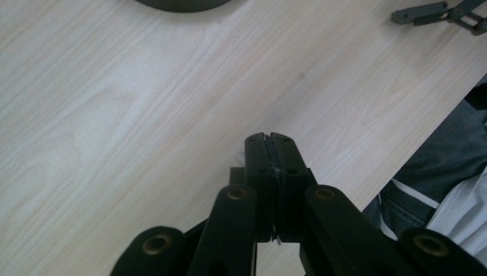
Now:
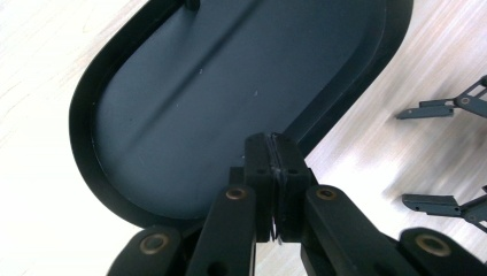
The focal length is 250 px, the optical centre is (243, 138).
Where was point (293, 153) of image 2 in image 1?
on the gripper
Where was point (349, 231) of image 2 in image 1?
on the gripper
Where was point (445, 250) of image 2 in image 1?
on the gripper
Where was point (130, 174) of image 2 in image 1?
out of view
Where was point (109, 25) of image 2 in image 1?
out of view
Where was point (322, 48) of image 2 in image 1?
out of view
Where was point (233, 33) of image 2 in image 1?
out of view
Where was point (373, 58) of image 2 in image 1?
out of view
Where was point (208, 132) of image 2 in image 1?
out of view
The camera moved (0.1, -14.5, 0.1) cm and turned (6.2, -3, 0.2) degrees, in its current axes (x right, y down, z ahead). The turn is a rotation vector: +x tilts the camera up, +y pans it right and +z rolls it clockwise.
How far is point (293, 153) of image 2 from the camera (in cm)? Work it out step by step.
In image 1: it moves with the camera, so can't triangulate
Depth ≈ 9.3 cm
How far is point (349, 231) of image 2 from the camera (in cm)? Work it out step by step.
In image 1: it moves with the camera, so can't triangulate
Depth ≈ 5.8 cm
